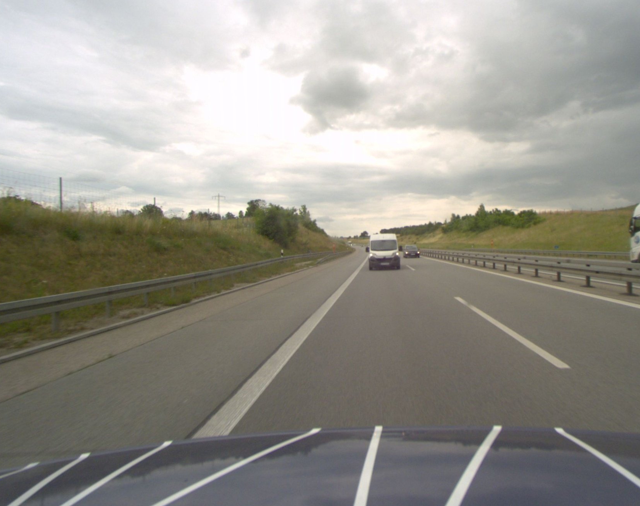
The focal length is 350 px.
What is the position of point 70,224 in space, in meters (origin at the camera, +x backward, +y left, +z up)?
(-12.86, 7.79, 0.91)

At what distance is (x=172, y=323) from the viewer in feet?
29.7

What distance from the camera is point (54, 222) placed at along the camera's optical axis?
12452mm

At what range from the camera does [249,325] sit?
814 centimetres

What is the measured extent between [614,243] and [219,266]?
38119 mm

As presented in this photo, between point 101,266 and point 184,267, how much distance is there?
149 inches

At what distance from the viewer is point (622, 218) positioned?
39.2 meters

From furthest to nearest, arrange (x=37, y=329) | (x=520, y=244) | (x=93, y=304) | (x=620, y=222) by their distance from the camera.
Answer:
(x=520, y=244) > (x=620, y=222) > (x=93, y=304) > (x=37, y=329)

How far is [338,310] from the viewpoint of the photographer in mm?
9297

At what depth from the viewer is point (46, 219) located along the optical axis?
12174 mm

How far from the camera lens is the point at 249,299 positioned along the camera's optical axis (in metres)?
12.5

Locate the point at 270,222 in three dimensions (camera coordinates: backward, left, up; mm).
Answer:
(-40013, 4977, 3306)

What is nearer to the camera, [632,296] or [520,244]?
[632,296]

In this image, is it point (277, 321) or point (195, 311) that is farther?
point (195, 311)

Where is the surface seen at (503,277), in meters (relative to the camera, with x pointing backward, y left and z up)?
(-15.20, -8.62, -1.16)

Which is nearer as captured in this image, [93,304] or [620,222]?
[93,304]

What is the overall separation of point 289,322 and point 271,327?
0.52 meters

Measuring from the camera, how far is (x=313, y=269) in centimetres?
2761

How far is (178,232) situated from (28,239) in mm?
7922

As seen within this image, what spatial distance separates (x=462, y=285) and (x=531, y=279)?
4434 millimetres

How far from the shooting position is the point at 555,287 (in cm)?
1140

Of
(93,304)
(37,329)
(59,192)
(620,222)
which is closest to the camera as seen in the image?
(37,329)

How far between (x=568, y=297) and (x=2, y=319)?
1245cm
